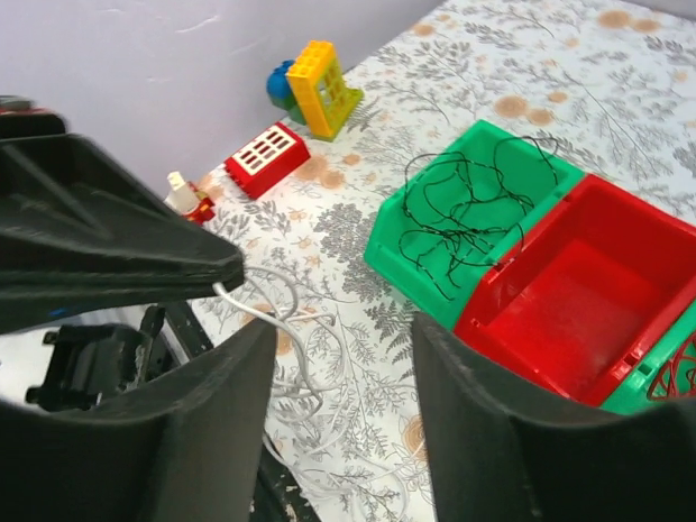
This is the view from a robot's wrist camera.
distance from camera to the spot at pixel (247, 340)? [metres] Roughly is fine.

Approximately 0.11 metres.

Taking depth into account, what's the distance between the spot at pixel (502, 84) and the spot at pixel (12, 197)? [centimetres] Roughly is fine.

58 centimetres or so.

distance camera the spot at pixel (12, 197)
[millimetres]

That's 134 millimetres.

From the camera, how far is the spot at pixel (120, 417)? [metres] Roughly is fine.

I'd estimate 0.06 metres.

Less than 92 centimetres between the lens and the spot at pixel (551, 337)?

yes

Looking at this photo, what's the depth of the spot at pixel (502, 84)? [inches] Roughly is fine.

Approximately 23 inches.

